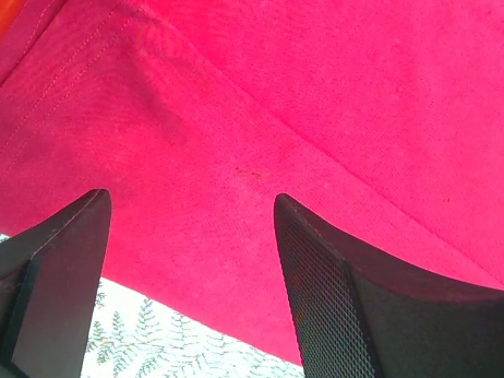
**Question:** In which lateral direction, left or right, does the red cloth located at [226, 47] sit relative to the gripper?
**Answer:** right

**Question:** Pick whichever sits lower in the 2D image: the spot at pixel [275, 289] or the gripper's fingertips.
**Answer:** the spot at pixel [275, 289]

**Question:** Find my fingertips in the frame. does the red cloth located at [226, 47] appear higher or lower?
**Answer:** higher

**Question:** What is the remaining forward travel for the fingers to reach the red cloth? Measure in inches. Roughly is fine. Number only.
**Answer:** 3

